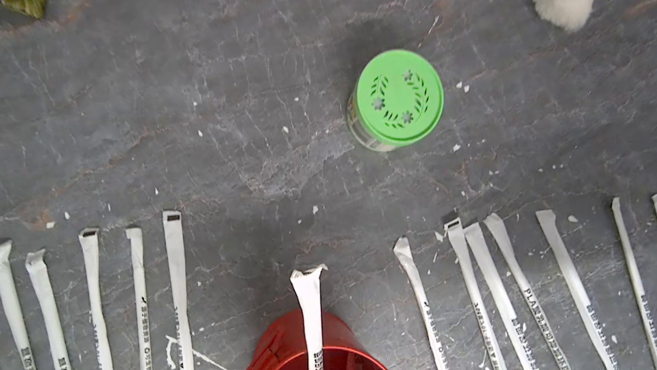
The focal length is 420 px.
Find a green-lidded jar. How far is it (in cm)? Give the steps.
Position in the image: (394, 105)
Endpoints: (357, 83), (436, 124)
Span in the image = √((436 - 357)² + (124 - 83)²) = 89 px
True span ≈ 6.6 cm
Distance = focal length × true span / span in the image = 420 × 6.6 / 89 = 31.1 cm
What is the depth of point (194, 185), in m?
0.348
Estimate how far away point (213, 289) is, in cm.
34.2
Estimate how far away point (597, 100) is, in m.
0.385
